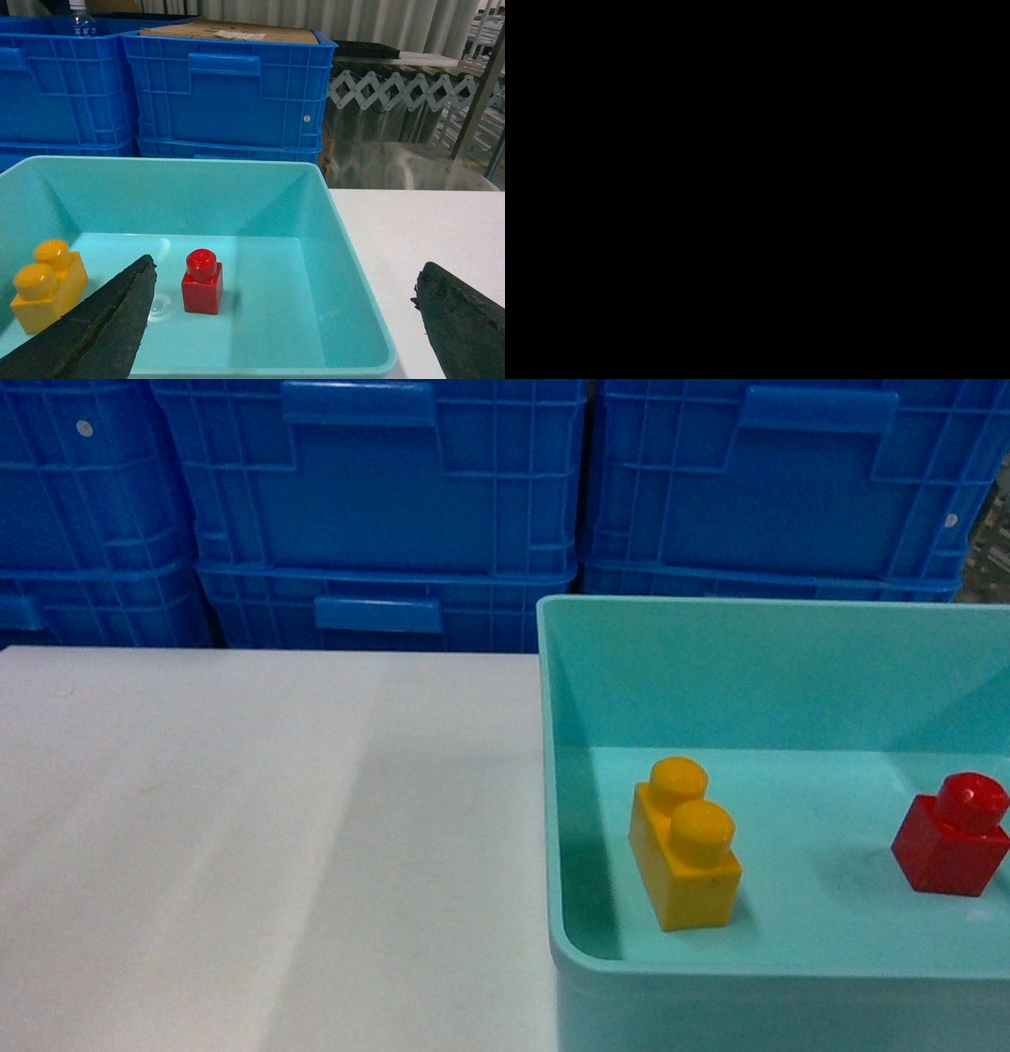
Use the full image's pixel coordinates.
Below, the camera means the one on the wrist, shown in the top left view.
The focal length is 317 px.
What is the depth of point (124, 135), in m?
0.52
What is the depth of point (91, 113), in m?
0.47
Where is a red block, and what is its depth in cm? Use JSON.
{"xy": [202, 282], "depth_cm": 27.0}
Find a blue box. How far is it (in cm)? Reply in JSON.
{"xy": [359, 312], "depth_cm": 19.1}
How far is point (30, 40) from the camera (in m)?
0.42
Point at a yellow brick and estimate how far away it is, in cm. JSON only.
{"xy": [47, 285], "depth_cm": 24.6}
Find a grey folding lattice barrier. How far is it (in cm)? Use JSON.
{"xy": [402, 90], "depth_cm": 123.9}
